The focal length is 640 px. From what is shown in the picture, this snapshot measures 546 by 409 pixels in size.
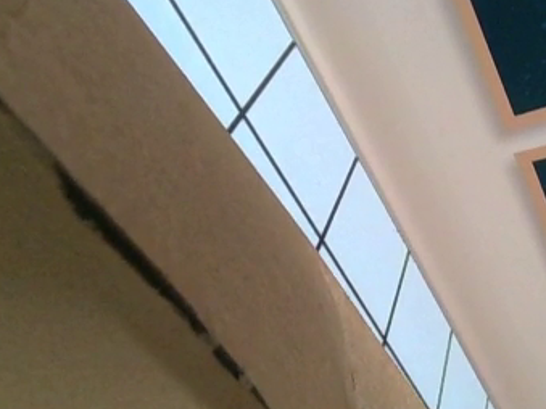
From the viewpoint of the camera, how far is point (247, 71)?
0.391m

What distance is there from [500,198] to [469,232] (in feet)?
0.148

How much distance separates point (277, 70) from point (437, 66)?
126 mm

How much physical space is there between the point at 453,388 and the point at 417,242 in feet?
0.436

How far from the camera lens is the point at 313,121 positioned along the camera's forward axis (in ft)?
1.453

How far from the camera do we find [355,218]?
0.463m

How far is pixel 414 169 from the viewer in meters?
0.523

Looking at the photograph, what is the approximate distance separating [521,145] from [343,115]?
140mm

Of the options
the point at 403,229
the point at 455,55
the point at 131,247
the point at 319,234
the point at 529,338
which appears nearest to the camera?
the point at 131,247

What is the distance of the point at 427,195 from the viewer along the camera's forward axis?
53.5 centimetres

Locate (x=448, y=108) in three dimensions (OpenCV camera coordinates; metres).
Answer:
(0.135, -0.073, 0.481)

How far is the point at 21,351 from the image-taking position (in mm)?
142

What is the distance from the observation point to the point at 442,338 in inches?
21.51

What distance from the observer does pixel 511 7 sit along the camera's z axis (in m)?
0.422

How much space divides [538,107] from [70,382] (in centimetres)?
41.0

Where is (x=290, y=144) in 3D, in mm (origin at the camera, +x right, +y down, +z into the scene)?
(12, -39, 412)

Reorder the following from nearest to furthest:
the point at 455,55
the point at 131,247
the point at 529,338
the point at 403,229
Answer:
the point at 131,247, the point at 455,55, the point at 403,229, the point at 529,338

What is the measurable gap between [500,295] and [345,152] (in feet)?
0.743

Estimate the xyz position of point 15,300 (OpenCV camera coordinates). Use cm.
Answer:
(-5.1, 1.9, 13.2)

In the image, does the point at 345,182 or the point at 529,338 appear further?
the point at 529,338

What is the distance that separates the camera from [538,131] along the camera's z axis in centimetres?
46.9

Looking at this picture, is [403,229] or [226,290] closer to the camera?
[226,290]

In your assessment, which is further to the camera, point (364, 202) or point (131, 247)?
point (364, 202)
